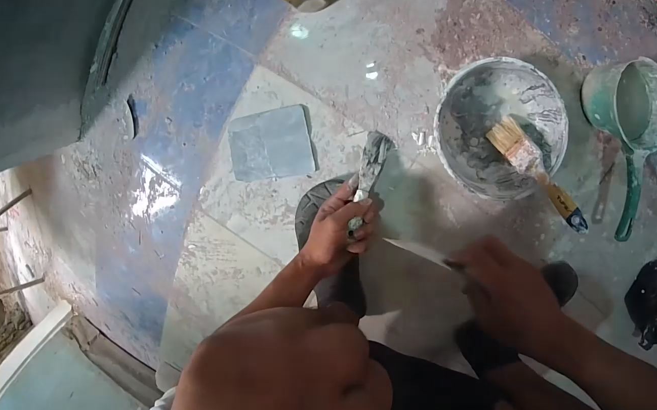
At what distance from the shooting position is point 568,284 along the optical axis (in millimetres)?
434

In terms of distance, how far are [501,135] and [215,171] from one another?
1.600ft

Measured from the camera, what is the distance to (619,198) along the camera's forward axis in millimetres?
384

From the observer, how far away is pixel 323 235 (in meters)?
0.42

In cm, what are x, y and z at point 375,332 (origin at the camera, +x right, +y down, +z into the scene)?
(9.1, 26.1, 59.2)

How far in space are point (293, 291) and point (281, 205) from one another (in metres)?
0.18

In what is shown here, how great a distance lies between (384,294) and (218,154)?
41.0cm

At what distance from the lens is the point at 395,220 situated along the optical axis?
0.51 m

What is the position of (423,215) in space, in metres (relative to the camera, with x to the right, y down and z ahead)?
(0.157, 0.017, 0.496)

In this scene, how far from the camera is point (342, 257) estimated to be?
436 millimetres

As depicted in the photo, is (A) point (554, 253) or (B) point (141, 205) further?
(B) point (141, 205)

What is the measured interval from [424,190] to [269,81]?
0.31m

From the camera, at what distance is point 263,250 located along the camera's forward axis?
1.928 feet

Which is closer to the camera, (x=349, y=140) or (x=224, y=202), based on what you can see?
(x=349, y=140)

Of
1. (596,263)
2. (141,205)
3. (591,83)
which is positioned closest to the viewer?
(591,83)

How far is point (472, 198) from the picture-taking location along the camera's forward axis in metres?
0.46

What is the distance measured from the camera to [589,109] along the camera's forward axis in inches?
13.15

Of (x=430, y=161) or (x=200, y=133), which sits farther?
(x=200, y=133)

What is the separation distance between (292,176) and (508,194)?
0.34 metres

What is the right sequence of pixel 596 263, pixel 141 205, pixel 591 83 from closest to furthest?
pixel 591 83
pixel 596 263
pixel 141 205

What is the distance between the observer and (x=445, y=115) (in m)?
0.41

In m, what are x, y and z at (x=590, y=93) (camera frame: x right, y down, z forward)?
(0.384, -0.177, 0.321)

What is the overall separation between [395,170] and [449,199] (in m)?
0.10
